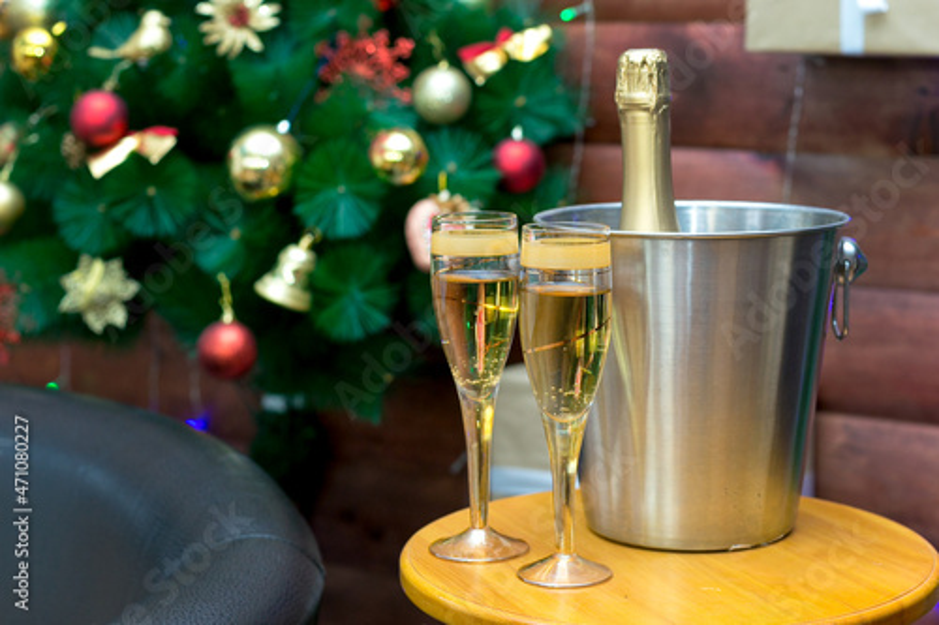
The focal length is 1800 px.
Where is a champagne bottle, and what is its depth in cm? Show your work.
Pixel: (646, 141)
Edge pixels: (641, 49), (650, 231)
Size in the image = √((650 − 641)² + (231 − 49)²) = 182 px
Actual size ≈ 11.5 cm
Distance from the camera = focal length × actual size ÷ size in the image = 1800 × 11.5 ÷ 182 = 113.7 cm
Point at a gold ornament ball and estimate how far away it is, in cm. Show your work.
Pixel: (261, 162)
Edge pixels: (243, 196), (278, 132)
Size in the image = √((278 − 243)² + (196 − 132)²) = 73 px
Actual size ≈ 6.7 cm
Distance from the camera = focal length × actual size ÷ size in the image = 1800 × 6.7 ÷ 73 = 165.2 cm
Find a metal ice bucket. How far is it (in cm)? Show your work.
Pixel: (710, 370)
Edge pixels: (665, 547), (755, 205)
Size in the image = √((755 − 665)² + (547 − 205)²) = 354 px
Actual size ≈ 22.0 cm
Distance from the camera = focal length × actual size ÷ size in the image = 1800 × 22.0 ÷ 354 = 111.9 cm
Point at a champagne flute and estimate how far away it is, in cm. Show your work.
Pixel: (564, 366)
Edge pixels: (564, 584), (568, 224)
Size in the image = √((568 − 564)² + (584 − 224)²) = 360 px
Actual size ≈ 21.2 cm
Distance from the camera = focal length × actual size ÷ size in the image = 1800 × 21.2 ÷ 360 = 106.0 cm
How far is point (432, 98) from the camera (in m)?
1.689
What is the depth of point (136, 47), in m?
1.754
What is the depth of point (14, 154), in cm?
182.2
